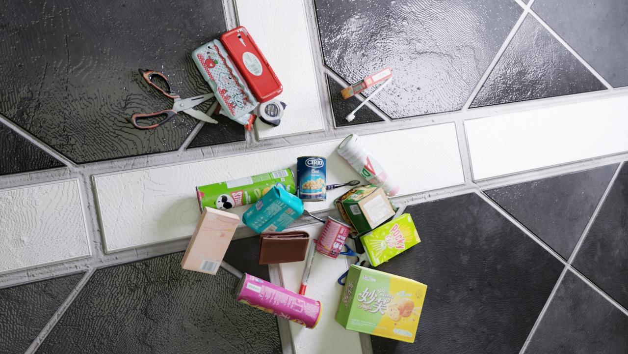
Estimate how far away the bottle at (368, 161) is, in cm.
119.1
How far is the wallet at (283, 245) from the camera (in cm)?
111.4
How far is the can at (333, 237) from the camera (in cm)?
114.4
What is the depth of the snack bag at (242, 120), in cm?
111.8
